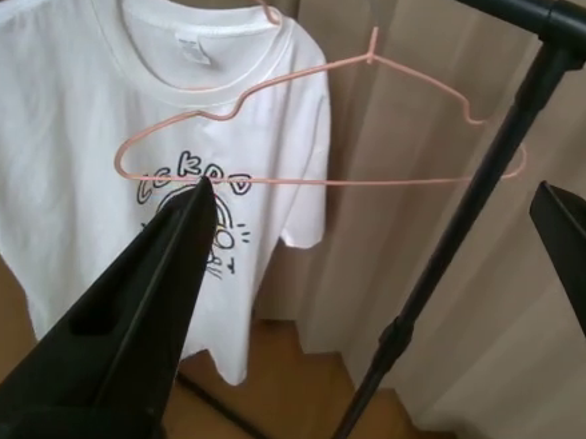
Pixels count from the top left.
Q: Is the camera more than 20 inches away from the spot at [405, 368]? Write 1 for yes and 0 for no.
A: 1
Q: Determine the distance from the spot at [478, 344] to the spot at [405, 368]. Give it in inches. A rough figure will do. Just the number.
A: 13
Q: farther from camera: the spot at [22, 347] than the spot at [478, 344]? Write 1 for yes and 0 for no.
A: 1
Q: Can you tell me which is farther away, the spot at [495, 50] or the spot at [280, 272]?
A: spot at [280, 272]
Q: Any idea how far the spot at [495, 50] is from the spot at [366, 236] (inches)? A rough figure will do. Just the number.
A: 19
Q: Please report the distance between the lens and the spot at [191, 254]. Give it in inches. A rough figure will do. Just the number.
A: 5
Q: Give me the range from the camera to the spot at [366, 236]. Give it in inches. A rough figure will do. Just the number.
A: 39
